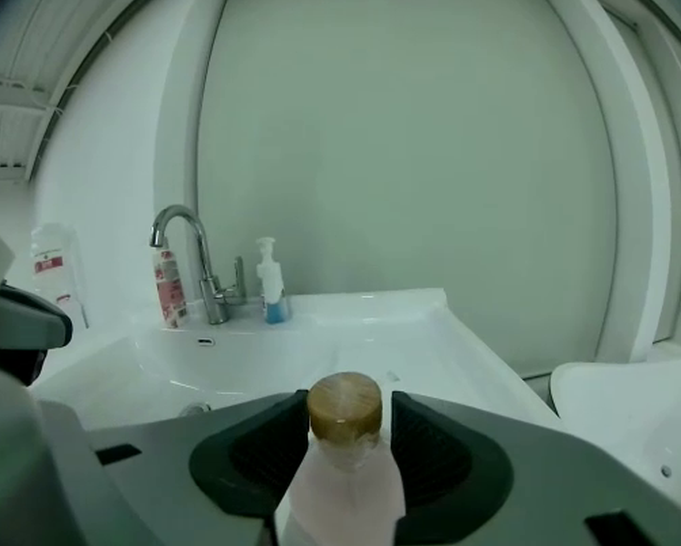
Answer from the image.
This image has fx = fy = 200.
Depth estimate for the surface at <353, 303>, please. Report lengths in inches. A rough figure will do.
Roughly 17 inches from the viewpoint.
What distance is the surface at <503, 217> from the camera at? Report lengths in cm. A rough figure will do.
48 centimeters.
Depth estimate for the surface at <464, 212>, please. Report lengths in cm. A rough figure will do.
Around 50 centimeters.
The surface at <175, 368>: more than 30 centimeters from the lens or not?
yes
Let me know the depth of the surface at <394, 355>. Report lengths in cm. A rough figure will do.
It's about 28 centimeters away.
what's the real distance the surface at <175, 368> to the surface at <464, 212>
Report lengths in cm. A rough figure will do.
Somewhere around 83 centimeters.
